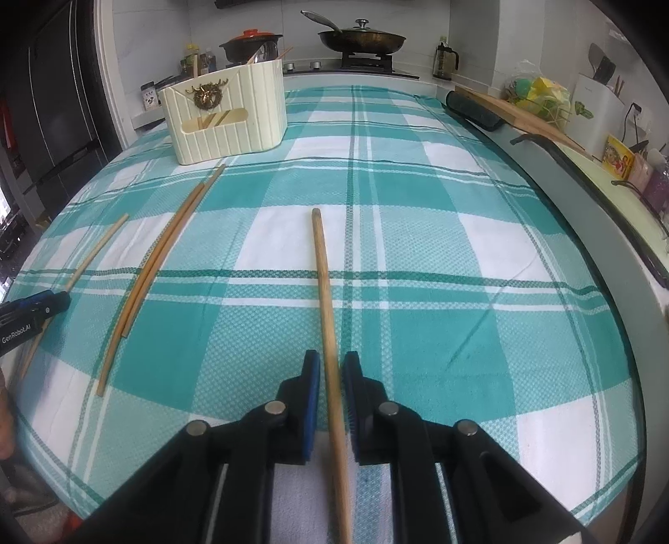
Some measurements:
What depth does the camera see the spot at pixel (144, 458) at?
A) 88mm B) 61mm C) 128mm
A) 88mm

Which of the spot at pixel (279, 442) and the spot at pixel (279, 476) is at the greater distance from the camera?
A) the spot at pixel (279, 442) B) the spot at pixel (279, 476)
B) the spot at pixel (279, 476)

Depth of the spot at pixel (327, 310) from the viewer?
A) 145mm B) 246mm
A) 145mm

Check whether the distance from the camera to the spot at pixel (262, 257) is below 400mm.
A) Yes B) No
A) Yes

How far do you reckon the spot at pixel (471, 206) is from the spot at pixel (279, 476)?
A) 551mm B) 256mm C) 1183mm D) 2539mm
B) 256mm

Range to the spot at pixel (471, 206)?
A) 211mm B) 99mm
A) 211mm

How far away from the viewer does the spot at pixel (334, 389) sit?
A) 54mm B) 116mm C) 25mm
B) 116mm

